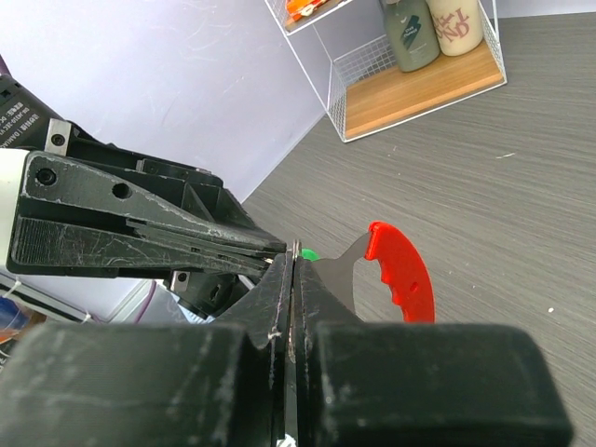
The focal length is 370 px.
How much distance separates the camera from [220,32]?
711mm

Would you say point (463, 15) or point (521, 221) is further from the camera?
point (463, 15)

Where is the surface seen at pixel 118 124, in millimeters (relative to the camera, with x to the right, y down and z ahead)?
(-333, -182, 666)

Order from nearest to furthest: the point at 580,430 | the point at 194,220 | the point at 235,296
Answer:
the point at 580,430, the point at 194,220, the point at 235,296

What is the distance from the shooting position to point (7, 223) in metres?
0.160

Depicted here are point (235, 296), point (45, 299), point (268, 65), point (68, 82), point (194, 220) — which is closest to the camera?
point (194, 220)

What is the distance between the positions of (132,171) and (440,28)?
2.232 feet

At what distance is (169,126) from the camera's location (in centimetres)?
71.8

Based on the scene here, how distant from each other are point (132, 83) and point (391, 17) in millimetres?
490

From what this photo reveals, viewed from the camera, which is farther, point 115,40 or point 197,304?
point 115,40

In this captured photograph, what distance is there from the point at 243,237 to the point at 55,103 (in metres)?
0.618

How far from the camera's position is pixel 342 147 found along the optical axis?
0.731m

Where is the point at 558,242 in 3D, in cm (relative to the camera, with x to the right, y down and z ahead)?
(29.8, 2.3, 41.6)

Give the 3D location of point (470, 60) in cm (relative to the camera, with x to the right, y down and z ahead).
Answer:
(31.6, -29.9, 66.7)

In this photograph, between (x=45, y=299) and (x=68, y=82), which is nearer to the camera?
(x=68, y=82)

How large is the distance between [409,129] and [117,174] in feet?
1.890

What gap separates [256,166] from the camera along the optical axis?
2.827ft

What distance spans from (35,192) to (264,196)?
0.615 m

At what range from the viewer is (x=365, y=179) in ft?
2.109

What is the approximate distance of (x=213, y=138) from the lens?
2.559 feet

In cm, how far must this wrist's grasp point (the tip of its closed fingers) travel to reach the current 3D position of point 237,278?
39.7

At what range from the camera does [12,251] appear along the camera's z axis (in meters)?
0.160

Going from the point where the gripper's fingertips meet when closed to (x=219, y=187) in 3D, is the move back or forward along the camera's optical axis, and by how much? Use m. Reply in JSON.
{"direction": "forward", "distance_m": 0.073}

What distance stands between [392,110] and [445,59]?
15.1cm

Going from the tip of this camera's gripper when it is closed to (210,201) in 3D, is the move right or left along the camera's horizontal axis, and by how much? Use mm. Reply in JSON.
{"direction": "left", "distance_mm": 50}

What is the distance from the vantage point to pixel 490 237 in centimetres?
46.3

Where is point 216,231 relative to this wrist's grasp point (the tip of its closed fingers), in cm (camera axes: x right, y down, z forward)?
(-3.5, -1.4, 1.5)
